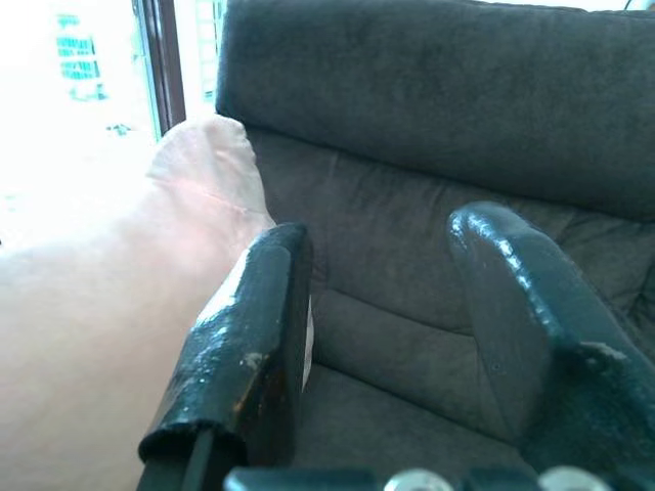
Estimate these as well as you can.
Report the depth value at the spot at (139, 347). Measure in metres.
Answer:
Approximately 0.329 metres.
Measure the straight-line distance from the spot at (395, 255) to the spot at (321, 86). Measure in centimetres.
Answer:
My estimate is 25.9 centimetres.
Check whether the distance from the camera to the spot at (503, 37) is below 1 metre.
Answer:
yes
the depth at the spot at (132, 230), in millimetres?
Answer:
Its depth is about 363 millimetres.
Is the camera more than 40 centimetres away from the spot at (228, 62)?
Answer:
yes
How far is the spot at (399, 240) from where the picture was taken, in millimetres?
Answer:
Somewhere near 576 millimetres.
